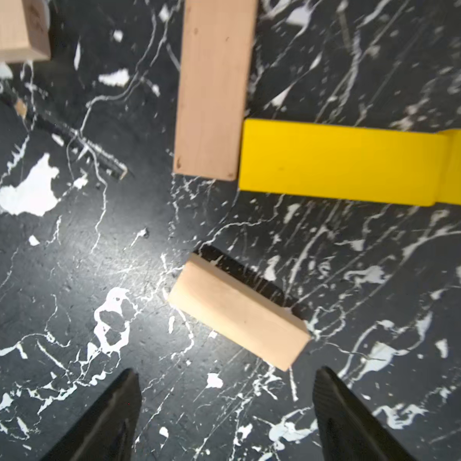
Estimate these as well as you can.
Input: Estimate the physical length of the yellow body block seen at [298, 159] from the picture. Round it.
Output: 0.09 meters
